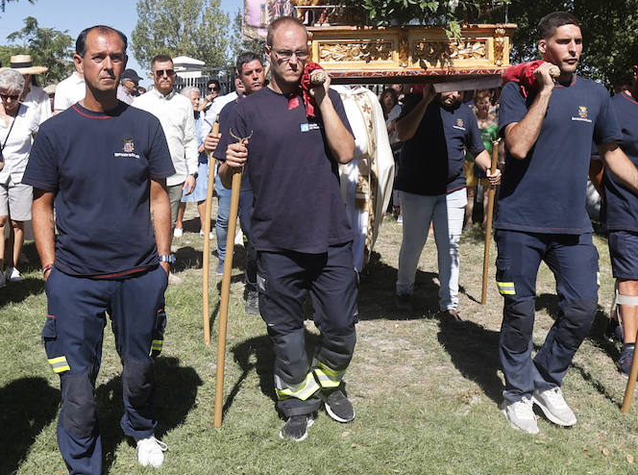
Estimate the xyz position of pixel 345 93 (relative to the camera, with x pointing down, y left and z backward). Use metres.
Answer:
(-1.30, -0.24, -6.88)

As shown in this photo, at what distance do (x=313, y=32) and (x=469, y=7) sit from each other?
116 cm

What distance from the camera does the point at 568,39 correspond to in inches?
173

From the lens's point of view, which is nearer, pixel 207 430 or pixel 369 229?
pixel 207 430

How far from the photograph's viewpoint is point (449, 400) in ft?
17.4

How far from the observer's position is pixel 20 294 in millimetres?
7564

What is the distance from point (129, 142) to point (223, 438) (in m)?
1.88

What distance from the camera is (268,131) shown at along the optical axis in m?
4.31

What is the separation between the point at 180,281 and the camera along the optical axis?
8.24 metres

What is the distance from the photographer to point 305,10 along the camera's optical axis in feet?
17.8

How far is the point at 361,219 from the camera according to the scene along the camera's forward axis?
22.6 feet

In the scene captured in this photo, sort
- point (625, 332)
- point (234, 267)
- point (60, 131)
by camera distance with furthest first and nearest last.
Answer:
point (234, 267) > point (625, 332) > point (60, 131)

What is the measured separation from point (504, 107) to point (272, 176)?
1.49m

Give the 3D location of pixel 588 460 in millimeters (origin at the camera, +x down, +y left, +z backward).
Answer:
(1236, -1514, -4509)

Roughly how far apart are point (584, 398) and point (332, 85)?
2.75 metres

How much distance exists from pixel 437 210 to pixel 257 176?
2924mm

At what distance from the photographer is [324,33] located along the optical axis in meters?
5.28

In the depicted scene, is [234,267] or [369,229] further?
[234,267]

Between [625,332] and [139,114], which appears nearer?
[139,114]

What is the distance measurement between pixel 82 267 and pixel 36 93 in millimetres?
5186

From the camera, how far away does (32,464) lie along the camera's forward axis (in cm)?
435

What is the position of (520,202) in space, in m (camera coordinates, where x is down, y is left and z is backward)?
(-0.22, -1.20, -4.64)

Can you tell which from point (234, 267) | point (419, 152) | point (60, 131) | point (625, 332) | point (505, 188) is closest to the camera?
point (60, 131)
